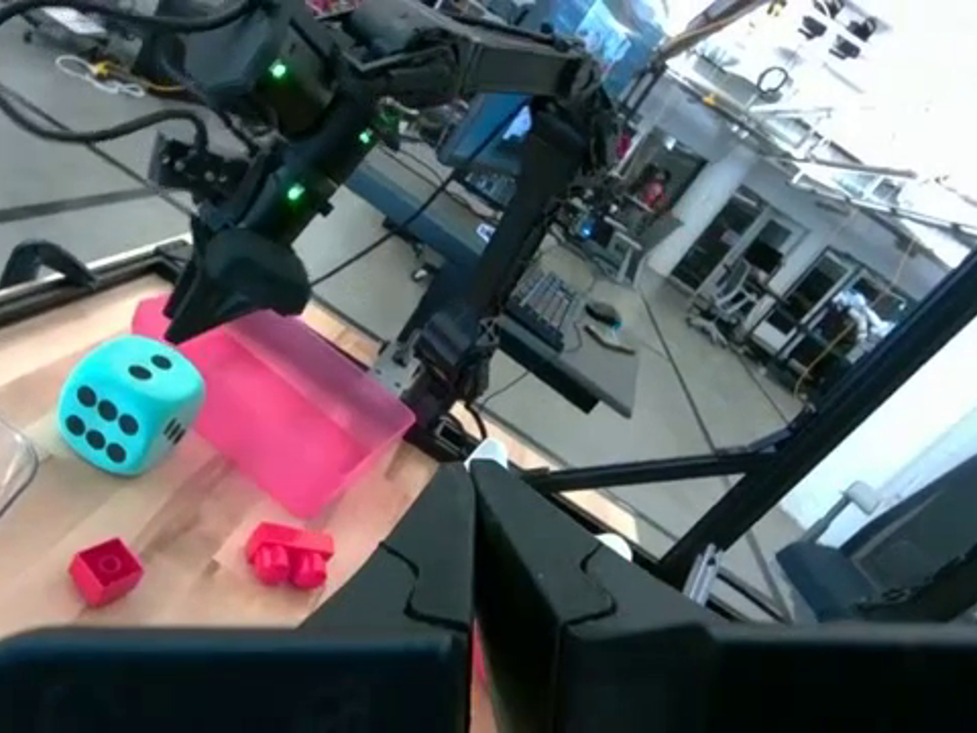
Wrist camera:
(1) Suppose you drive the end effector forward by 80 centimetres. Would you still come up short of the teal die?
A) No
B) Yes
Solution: A
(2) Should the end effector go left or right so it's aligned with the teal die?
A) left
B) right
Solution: A
